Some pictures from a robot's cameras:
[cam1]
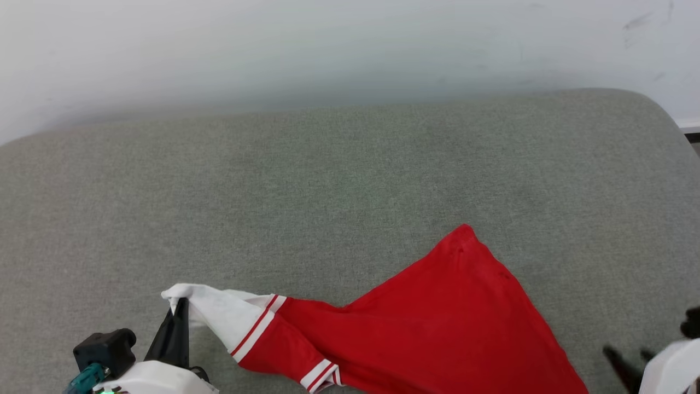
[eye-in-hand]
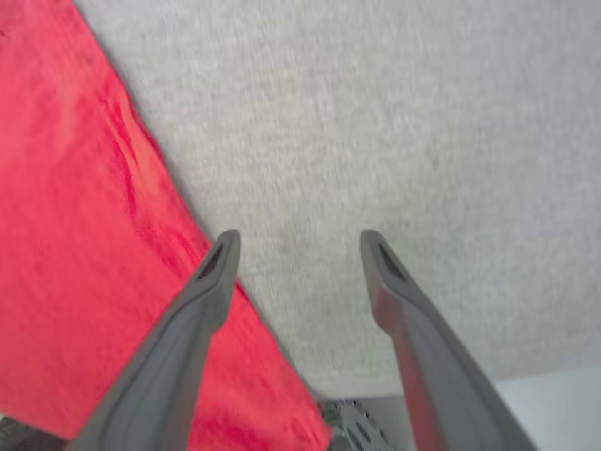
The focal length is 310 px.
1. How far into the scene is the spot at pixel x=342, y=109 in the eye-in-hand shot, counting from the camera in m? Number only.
0.144
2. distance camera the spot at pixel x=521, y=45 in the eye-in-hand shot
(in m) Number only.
0.136
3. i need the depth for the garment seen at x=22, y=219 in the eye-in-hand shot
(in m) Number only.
0.161
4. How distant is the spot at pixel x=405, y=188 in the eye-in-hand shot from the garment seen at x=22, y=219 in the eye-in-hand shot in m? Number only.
0.203
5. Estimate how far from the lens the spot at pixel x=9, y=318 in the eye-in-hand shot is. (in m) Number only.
0.162
